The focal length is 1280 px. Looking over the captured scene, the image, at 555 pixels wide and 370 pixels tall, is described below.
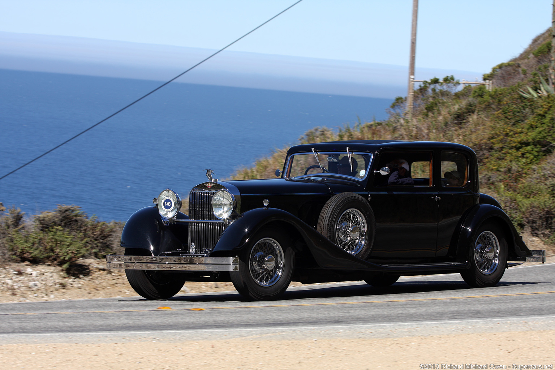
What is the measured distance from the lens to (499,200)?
3145 centimetres

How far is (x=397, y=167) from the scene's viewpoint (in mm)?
17578

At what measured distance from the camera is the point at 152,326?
11945 millimetres

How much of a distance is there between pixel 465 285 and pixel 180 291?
470 centimetres

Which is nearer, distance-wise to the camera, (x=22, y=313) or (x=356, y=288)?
(x=22, y=313)

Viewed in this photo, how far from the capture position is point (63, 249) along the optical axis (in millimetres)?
20937

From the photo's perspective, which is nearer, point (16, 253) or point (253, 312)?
point (253, 312)

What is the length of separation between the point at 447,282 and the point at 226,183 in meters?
6.95

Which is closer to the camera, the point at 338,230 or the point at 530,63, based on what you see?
the point at 338,230

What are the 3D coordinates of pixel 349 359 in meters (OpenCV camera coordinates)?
(0.53, 1.30, 9.49)

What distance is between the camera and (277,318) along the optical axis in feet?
41.6

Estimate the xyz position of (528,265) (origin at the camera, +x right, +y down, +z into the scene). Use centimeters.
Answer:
(514, 166, 2616)

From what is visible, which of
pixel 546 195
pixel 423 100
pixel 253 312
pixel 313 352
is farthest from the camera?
pixel 423 100

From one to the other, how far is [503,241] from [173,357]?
33.2ft

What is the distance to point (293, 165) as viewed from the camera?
1919 centimetres

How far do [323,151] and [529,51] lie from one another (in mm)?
61984

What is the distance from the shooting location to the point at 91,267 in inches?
861

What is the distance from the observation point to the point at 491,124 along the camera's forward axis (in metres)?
40.6

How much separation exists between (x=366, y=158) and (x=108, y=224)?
901cm

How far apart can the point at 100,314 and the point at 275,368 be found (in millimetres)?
5193

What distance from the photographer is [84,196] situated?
231 ft

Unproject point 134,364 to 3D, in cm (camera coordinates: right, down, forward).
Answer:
(-103, 129, 916)

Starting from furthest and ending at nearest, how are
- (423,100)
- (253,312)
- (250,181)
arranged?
(423,100) → (250,181) → (253,312)
